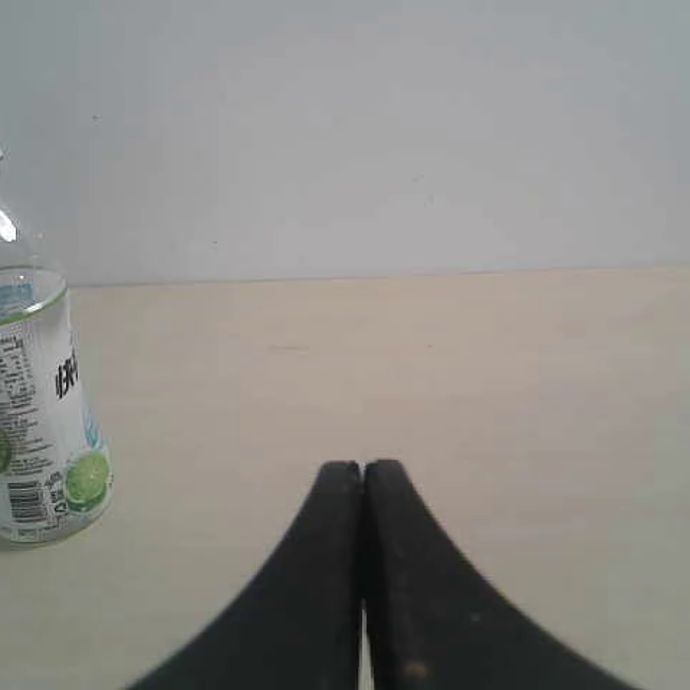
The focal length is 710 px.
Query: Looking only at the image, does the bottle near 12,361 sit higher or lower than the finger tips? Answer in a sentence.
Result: In the image, the bottle near 12,361 appears higher than the finger tips.
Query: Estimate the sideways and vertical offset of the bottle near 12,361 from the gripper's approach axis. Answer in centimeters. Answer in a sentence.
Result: The sideways and vertical offset from the gripper's axis to the bottle near 12,361 is 15.8 cm left and 6.2 cm down.
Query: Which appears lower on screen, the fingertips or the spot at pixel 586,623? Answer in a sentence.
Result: The spot at pixel 586,623 is lower in the camera image.
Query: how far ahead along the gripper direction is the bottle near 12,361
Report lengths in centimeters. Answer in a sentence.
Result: Along the gripper's pointing direction, the bottle near 12,361 lies ahead of the fingertips by 20.4 cm.
